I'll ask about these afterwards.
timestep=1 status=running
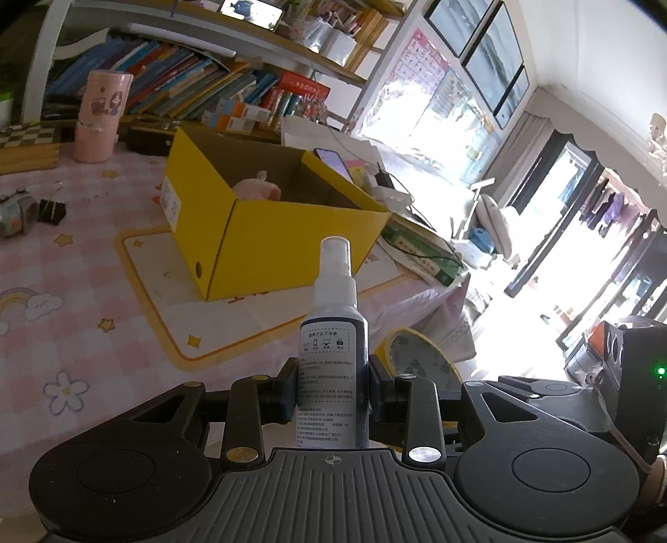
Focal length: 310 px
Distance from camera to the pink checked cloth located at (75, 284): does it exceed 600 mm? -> nope
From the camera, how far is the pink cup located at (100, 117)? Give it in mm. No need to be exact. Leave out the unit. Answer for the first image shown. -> 351
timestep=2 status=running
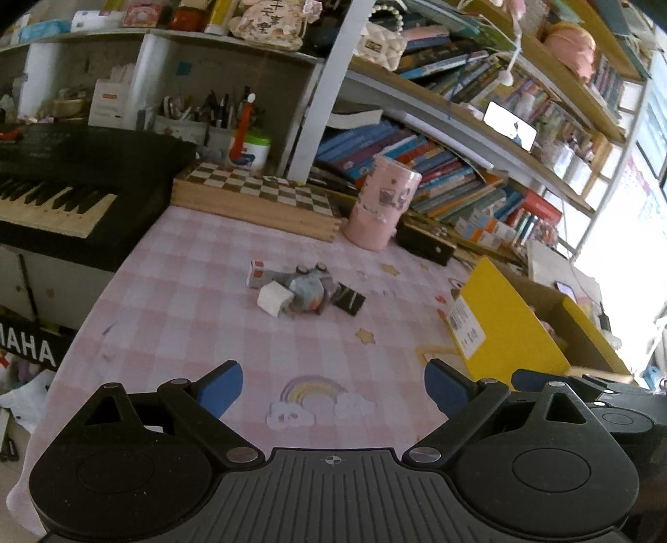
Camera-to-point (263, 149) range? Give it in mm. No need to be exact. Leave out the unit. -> 635
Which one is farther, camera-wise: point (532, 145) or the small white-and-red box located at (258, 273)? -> point (532, 145)
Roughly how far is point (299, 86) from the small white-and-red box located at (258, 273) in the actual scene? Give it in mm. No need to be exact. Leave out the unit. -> 636
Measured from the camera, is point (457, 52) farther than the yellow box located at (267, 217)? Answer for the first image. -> yep
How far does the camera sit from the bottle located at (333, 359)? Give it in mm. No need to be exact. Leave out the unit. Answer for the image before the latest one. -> 128
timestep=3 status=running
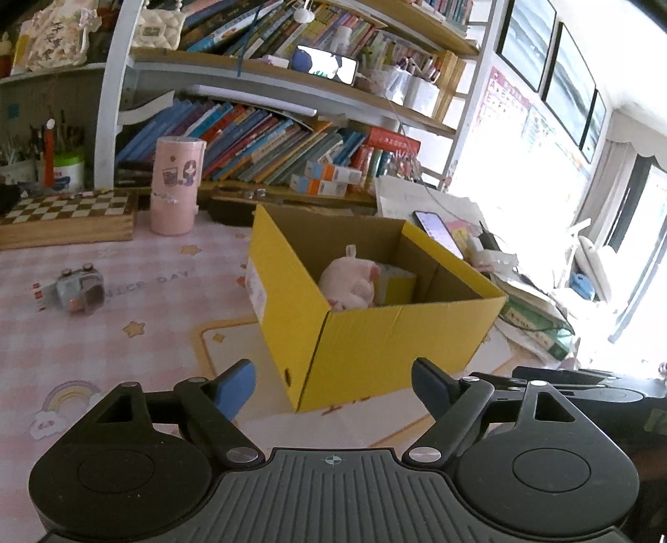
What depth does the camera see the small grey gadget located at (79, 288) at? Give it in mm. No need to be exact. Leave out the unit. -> 261
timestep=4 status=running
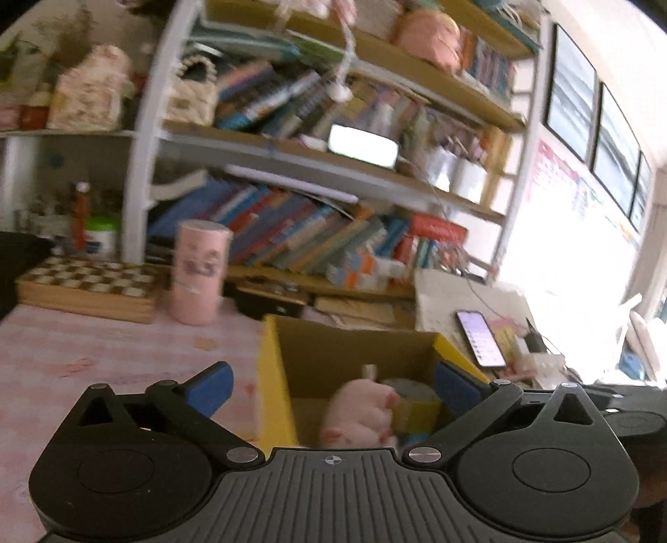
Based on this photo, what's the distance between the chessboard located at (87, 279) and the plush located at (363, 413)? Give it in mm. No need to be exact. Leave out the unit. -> 498
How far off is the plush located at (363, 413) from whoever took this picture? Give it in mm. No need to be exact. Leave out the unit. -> 309
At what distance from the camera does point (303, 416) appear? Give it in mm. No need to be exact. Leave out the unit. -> 366
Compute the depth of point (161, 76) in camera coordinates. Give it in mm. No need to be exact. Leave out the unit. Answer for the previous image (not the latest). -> 568
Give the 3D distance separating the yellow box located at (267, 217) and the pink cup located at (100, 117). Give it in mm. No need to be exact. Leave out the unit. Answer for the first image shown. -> 403
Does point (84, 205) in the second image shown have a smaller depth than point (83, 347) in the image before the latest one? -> nope
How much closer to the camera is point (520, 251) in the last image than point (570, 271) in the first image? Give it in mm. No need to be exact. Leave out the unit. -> 2092
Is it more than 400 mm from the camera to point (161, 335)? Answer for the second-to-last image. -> nope
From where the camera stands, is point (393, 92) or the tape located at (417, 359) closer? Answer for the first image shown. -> tape located at (417, 359)
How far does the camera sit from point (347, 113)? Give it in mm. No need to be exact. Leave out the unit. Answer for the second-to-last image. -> 856
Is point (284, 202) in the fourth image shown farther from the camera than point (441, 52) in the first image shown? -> nope
